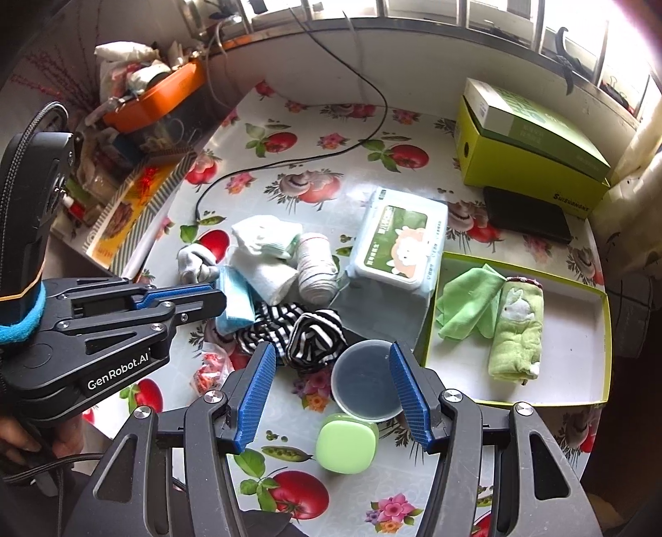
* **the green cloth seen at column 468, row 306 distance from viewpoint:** 233 millimetres.
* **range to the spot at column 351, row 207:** 344 millimetres.
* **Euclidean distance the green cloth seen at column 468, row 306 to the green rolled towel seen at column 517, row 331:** 66 millimetres.
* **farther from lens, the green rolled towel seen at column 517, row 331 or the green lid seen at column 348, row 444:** The green rolled towel.
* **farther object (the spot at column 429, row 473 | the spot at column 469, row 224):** The spot at column 469, row 224.
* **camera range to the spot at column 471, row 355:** 237 millimetres.
